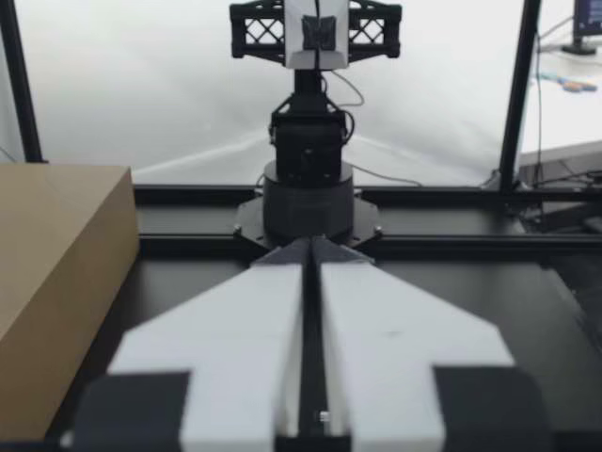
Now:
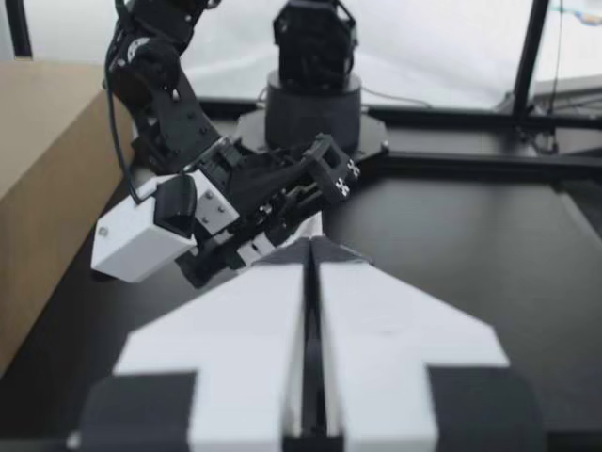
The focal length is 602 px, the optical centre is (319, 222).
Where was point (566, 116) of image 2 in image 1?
[552, 190]
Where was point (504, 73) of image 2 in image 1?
[490, 150]
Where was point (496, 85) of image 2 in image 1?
[483, 161]
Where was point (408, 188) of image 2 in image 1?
[403, 272]
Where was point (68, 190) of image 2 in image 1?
[78, 295]
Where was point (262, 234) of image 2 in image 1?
hidden
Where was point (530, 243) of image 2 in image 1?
[522, 324]
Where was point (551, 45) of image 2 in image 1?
[534, 117]
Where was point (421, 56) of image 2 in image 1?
[410, 136]
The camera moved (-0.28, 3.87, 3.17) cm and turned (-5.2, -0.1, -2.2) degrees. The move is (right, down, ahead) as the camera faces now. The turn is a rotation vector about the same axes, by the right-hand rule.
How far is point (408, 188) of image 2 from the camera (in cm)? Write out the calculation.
Match in image 1: (403, 272)
Lens distortion: small
Corrected for the turn = (403, 272) rotated by (5.2, 0.1, 2.2) degrees = (403, 220)
Disparity in y = 220 - 188 = 32 px
Pixels from centre = 220 - 222 = -2 px
Depth = (focal length * move down - pixels from centre * move ahead) / disparity = (602 * 3.87 - (-2) * 3.17) / 32 = (2329.74 - (-6.34)) / 32 = 2336.08 / 32 = 73.0 cm
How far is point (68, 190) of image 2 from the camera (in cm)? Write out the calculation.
Match in image 1: (78, 295)
Lens distortion: small
Corrected for the turn = (78, 295) rotated by (5.2, 0.1, 2.2) degrees = (79, 231)
Disparity in y = 231 - 190 = 41 px
Pixels from centre = 231 - 222 = 9 px
Depth = (focal length * move down - pixels from centre * move ahead) / disparity = (602 * 3.87 - 9 * 3.17) / 41 = (2329.74 - 28.53) / 41 = 2301.21 / 41 = 56.1 cm
